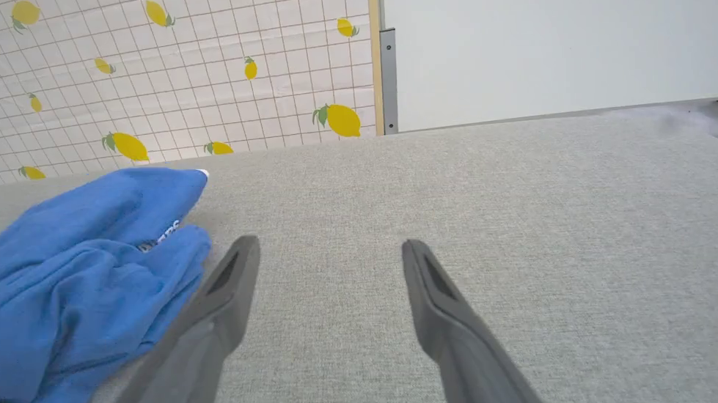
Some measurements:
Subtracting the depth of point (299, 315) from that of the lemon-tiled wall at (141, 63) gives twenty-four inches.
From where the picture was taken, the garment at (69, 275) is about six inches away.
Looking at point (205, 242) and point (644, 335), the one further back is point (205, 242).
Between point (675, 72) and point (155, 282), the one lying at greater depth is point (675, 72).
Looking through the camera, point (583, 111) is about forty-four inches away.
